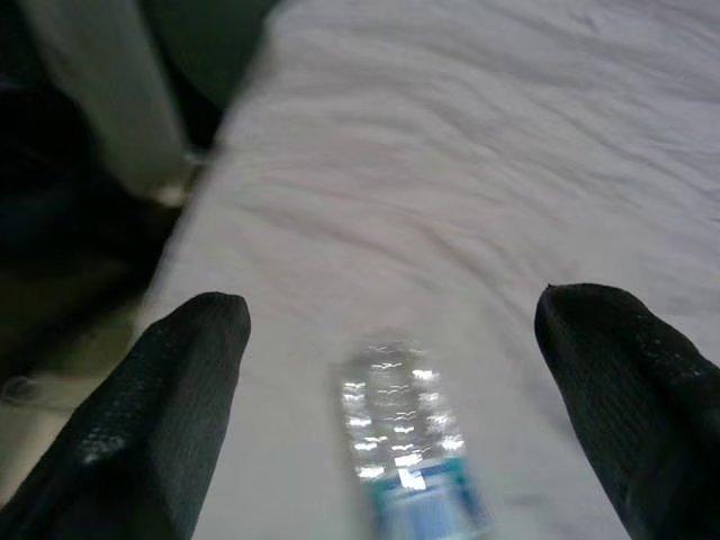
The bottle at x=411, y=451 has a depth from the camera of 25 cm.
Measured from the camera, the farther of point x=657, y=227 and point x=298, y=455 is point x=657, y=227.
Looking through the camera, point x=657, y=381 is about 6 cm away.
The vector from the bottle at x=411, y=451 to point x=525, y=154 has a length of 28 cm.
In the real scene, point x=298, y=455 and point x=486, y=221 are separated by 22 cm, point to point.
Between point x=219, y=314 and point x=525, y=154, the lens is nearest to point x=219, y=314.
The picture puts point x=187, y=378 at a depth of 7 cm.
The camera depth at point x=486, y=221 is 36 cm.
